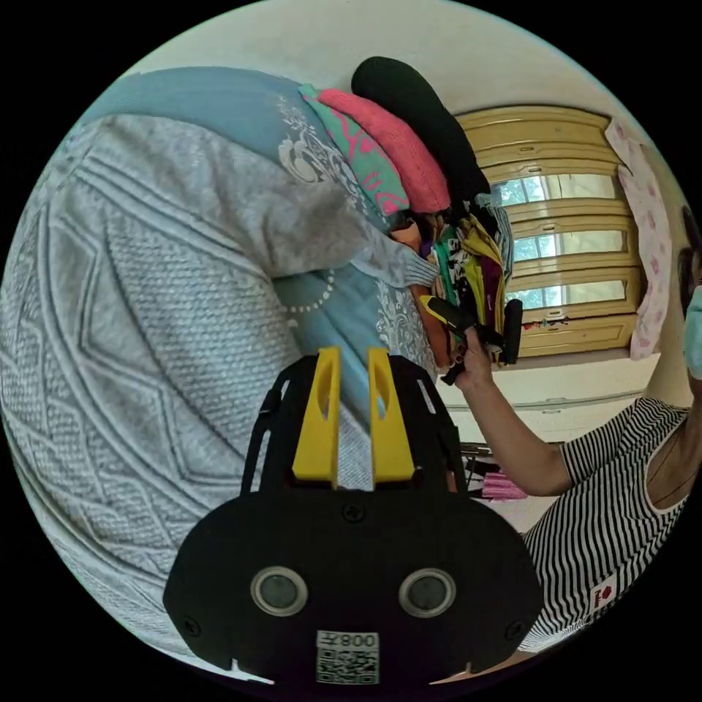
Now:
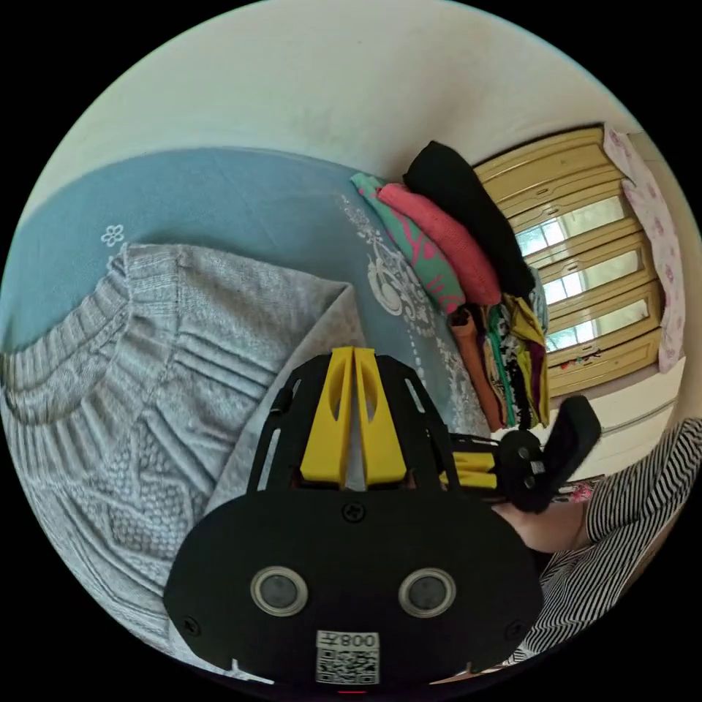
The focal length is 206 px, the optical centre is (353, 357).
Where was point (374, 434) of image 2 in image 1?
moved
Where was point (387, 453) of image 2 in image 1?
moved
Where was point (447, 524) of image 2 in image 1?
on the gripper
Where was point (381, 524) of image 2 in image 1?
on the gripper
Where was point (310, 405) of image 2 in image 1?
moved
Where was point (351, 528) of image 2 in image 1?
on the gripper
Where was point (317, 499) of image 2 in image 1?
on the gripper
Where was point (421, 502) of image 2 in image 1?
on the gripper
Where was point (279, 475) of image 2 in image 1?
on the gripper
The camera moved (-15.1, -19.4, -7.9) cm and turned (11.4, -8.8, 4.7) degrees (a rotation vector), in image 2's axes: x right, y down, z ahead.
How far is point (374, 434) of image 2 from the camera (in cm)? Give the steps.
In image 1: it moved, so can't triangulate
Depth by eye ≈ 7.5 cm
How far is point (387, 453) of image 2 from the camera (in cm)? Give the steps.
In image 1: it moved, so can't triangulate
Depth by eye ≈ 6.8 cm
